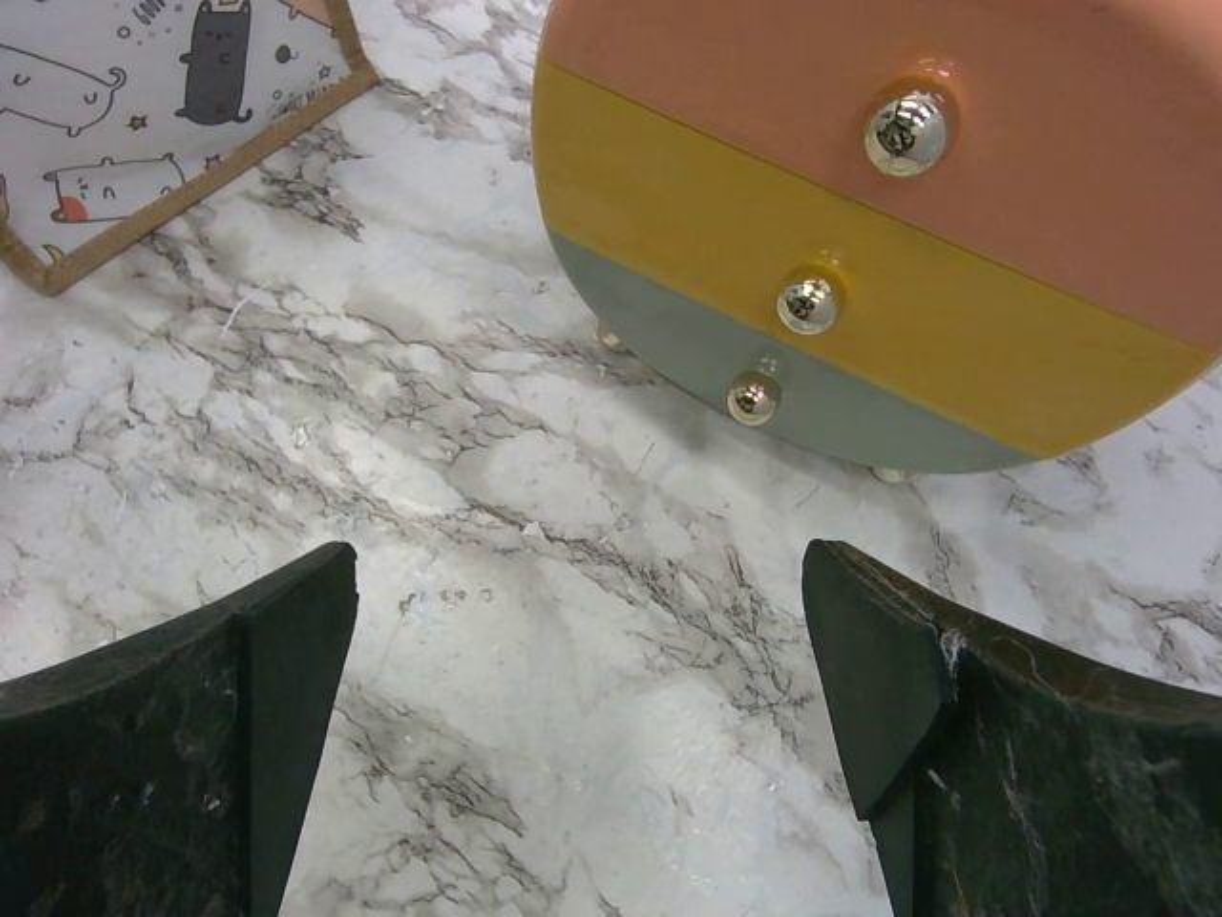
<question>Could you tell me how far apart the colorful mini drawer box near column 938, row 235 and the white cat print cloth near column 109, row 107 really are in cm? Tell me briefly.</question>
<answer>36.6 centimeters</answer>
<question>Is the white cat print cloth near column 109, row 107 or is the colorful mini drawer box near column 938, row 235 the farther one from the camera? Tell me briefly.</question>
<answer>The white cat print cloth sits farther back.</answer>
